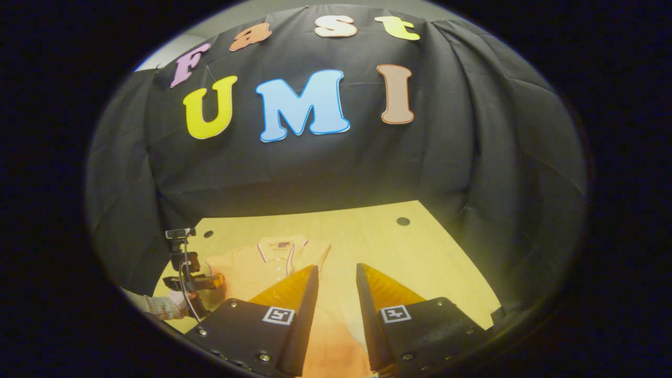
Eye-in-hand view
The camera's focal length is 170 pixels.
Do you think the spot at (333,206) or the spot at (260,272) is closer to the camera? the spot at (260,272)
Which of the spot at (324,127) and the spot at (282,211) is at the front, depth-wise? the spot at (324,127)
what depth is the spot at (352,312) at 30.0 cm
